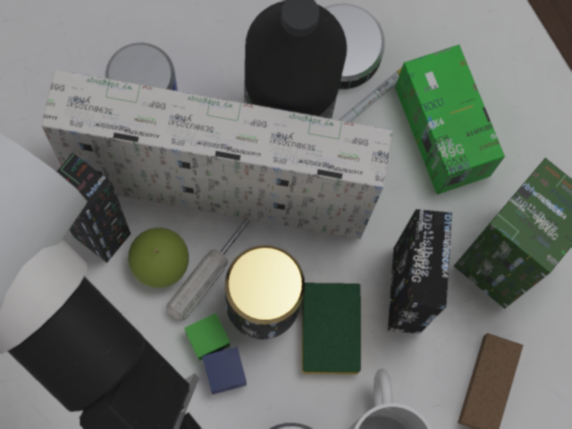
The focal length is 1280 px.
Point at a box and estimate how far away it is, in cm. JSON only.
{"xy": [220, 153], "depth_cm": 109.7}
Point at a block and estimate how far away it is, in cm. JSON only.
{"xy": [207, 336], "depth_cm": 124.0}
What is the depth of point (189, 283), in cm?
125.8
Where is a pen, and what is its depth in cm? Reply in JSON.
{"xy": [371, 97], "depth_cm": 132.3}
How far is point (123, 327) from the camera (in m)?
0.844
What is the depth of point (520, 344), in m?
1.256
